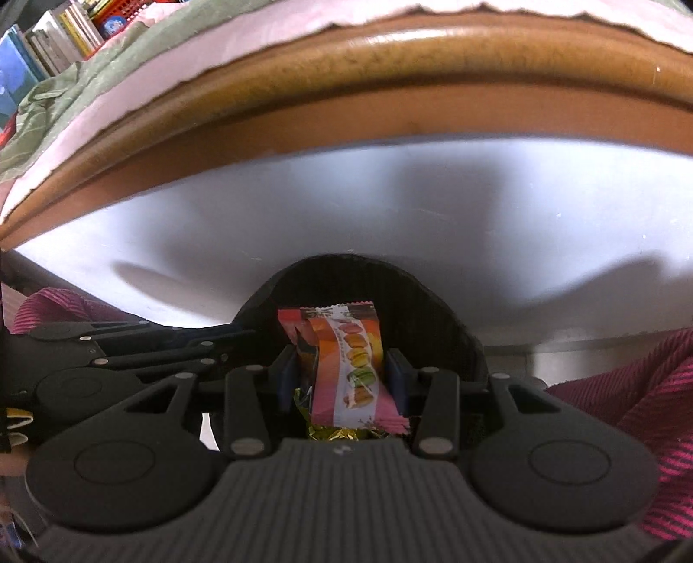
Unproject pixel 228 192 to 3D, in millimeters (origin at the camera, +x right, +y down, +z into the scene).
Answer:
(-95, -70, 248)

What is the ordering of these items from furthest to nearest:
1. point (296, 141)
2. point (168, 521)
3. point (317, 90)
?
point (296, 141) → point (317, 90) → point (168, 521)

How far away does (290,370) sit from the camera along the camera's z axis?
0.365 ft

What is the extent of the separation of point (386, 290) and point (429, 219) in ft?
0.285

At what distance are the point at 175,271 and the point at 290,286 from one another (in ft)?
0.720

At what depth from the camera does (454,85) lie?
11.6cm

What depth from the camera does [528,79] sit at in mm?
101

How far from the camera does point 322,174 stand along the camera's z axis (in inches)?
8.69

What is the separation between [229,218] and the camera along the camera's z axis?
28.4cm

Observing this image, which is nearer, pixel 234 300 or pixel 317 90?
pixel 317 90

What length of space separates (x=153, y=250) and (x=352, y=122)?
0.332 meters

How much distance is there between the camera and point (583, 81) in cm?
8.9

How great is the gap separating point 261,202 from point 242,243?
3.19 inches

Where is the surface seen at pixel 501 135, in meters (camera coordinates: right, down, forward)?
(0.095, -0.085, 0.164)

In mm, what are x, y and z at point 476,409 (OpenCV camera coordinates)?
(39, 39, 83)

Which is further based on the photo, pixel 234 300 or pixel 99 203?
pixel 234 300

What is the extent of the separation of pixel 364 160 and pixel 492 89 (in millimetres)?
104

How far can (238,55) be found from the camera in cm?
11.0

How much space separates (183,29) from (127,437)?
0.298 m

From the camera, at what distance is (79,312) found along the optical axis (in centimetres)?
28.9

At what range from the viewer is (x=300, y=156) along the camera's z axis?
205 millimetres

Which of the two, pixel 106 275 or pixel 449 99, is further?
pixel 106 275

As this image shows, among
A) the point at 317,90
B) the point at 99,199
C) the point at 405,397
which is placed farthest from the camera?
the point at 99,199
